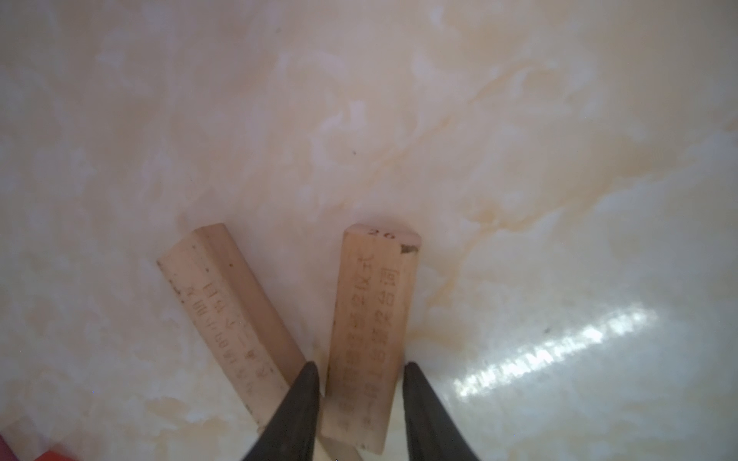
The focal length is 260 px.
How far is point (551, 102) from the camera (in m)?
0.07
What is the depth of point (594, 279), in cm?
7.8
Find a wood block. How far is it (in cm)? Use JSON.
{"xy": [378, 269], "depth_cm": 7.9}
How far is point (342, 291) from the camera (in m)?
0.08
